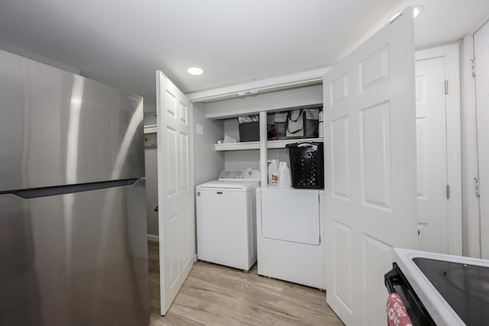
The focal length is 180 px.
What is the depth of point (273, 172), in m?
2.330
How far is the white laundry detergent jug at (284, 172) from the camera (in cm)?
204.1
